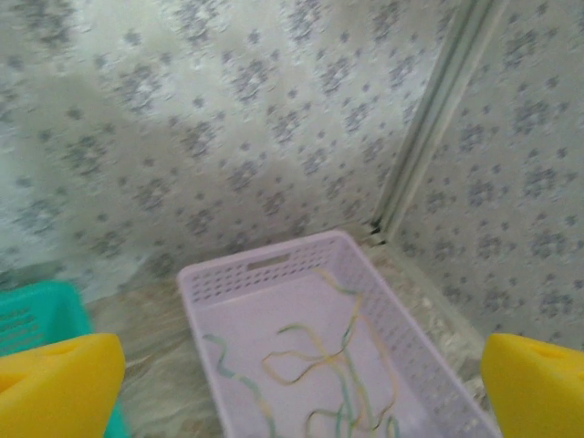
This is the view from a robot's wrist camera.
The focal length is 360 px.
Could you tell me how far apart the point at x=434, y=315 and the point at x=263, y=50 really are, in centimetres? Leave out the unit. 45.9
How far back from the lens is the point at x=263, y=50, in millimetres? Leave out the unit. 376
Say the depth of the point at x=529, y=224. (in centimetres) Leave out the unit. 49.6
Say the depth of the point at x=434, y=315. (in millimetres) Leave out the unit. 567
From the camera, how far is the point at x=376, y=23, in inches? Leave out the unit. 16.7
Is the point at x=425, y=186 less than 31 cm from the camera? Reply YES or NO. NO
